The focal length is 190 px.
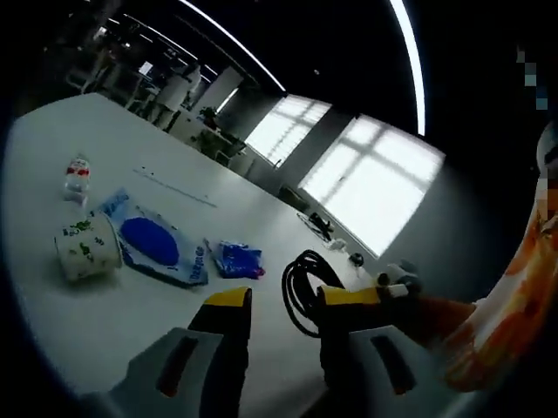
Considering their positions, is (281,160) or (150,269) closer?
(150,269)

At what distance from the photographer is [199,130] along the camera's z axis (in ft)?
9.37

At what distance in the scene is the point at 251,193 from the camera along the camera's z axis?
105.5cm

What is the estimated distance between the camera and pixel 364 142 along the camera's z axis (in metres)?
2.72

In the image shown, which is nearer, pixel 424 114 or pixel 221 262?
pixel 221 262

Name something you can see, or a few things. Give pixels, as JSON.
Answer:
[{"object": "coiled black cable", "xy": [301, 285]}]

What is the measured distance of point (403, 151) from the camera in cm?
225.7

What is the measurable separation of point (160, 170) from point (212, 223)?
24.1cm

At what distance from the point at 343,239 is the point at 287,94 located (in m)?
4.18

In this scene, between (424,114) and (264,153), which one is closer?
(424,114)

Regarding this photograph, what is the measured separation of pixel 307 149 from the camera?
10.958 ft

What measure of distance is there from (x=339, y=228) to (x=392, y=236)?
2.497 ft

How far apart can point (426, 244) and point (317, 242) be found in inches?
63.11

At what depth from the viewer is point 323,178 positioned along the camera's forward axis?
2.97m

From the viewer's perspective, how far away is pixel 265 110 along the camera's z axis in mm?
4701

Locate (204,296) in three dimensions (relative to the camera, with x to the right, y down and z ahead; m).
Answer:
(-0.127, 0.142, 0.245)

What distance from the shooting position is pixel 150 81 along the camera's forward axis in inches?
73.70

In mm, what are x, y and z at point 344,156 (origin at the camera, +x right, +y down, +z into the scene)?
(997, -836, 2855)
